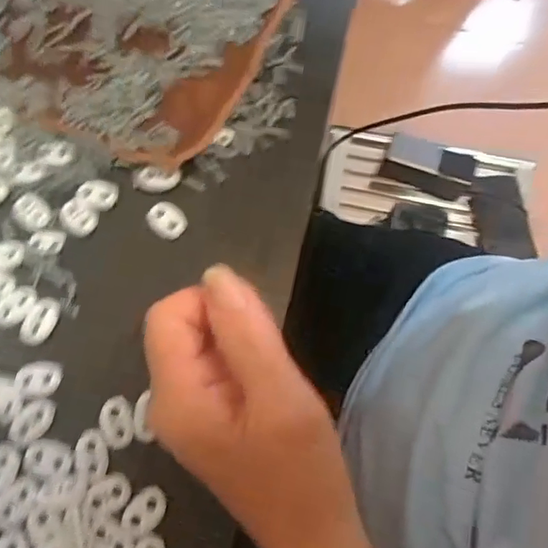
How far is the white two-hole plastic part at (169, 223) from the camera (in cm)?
28.8
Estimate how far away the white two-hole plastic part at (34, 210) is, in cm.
29.1
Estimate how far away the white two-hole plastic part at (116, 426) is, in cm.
25.2
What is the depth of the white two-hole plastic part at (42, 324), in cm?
26.8
